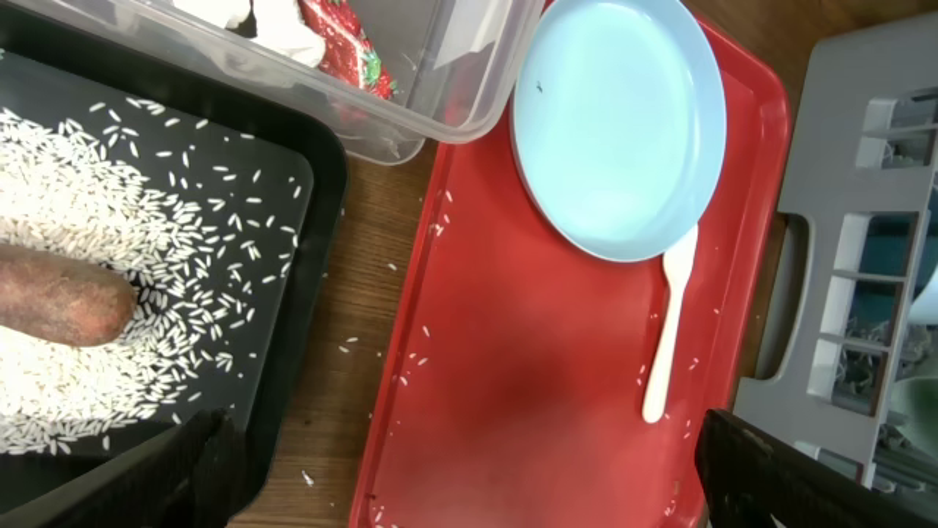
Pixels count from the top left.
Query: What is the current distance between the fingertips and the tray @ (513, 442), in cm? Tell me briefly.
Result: The tray @ (513, 442) lies roughly 24.1cm from the fingertips.
